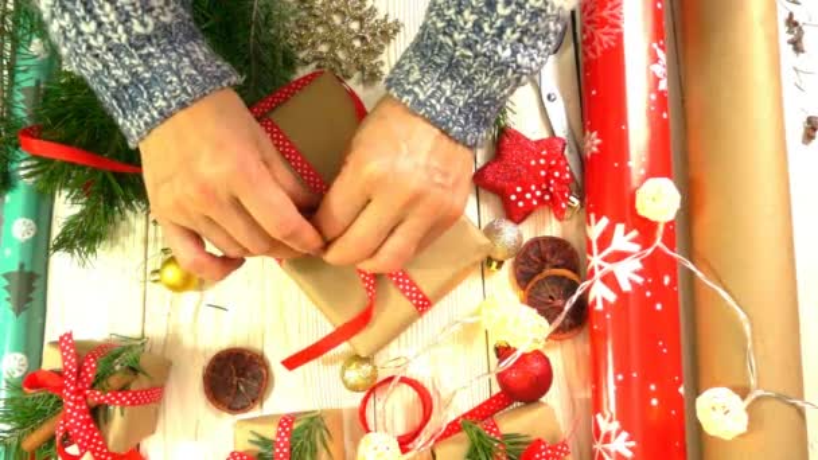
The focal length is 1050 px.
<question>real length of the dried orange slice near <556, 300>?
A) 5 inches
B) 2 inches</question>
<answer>B)</answer>
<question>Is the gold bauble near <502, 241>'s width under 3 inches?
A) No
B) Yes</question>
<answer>B)</answer>
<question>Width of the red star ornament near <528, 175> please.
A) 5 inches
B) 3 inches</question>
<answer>B)</answer>
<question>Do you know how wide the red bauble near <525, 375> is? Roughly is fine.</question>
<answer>2 inches.</answer>
